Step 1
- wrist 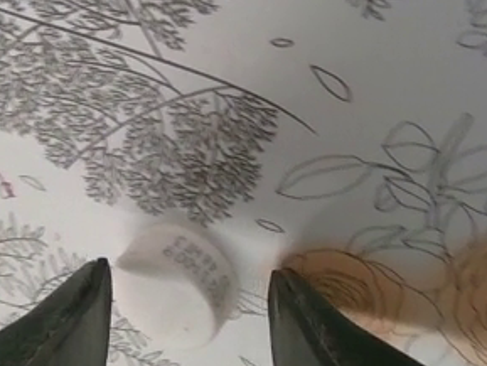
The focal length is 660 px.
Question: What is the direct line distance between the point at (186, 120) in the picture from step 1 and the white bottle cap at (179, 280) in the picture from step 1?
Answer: About 1.4 in.

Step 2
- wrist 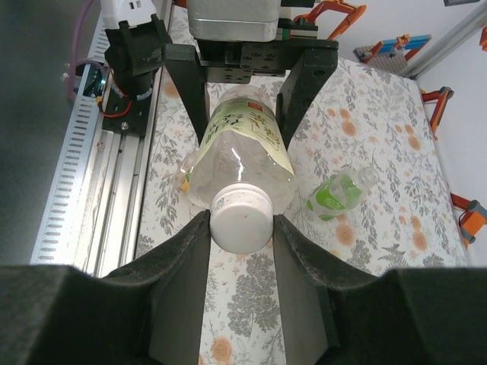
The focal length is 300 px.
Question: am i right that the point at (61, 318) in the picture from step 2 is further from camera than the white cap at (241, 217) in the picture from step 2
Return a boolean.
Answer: False

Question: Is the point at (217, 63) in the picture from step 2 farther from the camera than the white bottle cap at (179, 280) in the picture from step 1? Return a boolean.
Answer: True

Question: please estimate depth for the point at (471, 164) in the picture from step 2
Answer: About 28.9 in.

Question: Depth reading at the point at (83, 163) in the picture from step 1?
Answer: About 6.2 in.

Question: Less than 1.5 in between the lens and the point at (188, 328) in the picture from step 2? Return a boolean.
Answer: False

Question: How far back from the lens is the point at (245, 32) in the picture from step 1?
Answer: About 4.7 in.

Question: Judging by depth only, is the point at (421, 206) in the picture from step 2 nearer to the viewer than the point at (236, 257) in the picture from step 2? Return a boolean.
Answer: False

